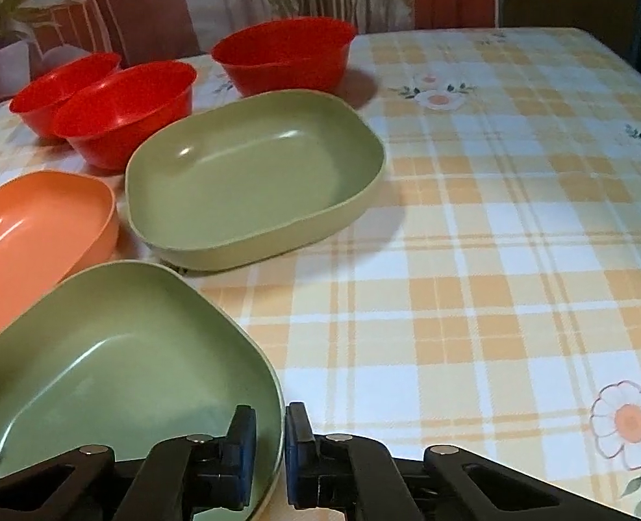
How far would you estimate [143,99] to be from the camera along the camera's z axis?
1.275ft

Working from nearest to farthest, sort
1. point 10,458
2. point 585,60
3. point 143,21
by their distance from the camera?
point 10,458 → point 585,60 → point 143,21

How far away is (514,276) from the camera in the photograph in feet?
0.779

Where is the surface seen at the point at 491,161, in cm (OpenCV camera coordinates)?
(11.5, -6.7, 30.9)

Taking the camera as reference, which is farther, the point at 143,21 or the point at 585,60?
the point at 143,21

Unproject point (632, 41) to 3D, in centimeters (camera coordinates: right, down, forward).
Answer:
(49.1, -34.6, 58.3)

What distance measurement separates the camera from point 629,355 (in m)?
0.195

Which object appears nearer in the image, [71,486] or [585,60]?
[71,486]

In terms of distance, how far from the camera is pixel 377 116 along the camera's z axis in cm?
36.4

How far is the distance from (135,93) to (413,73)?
247 mm

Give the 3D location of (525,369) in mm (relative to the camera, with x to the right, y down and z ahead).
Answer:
(92, 46, 200)

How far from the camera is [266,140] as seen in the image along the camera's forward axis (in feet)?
1.115

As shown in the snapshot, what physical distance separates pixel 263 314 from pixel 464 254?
0.110 m

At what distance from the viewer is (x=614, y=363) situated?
194 mm

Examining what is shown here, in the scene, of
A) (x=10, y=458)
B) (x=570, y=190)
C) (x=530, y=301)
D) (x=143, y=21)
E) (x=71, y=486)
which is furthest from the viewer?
(x=143, y=21)

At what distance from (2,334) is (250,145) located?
21.6cm

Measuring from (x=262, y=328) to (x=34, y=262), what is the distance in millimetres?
173

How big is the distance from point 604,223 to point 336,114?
188mm

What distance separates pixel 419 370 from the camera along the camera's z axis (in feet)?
0.679

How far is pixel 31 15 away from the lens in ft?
1.837

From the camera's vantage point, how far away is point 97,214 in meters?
0.296

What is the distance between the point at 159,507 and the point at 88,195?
28.3 centimetres

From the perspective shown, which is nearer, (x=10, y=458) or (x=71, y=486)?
(x=71, y=486)
